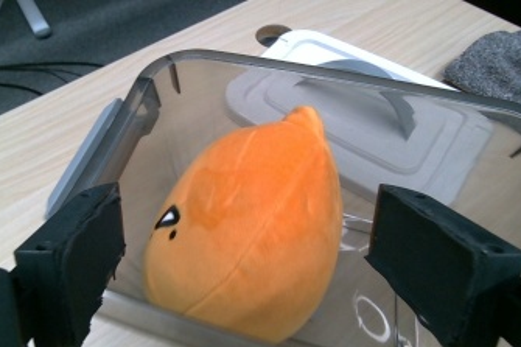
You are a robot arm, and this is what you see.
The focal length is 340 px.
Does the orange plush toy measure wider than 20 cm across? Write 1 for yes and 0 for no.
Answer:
0
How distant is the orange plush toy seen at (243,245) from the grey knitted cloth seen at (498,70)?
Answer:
35.6 cm
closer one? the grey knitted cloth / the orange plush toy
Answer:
the orange plush toy
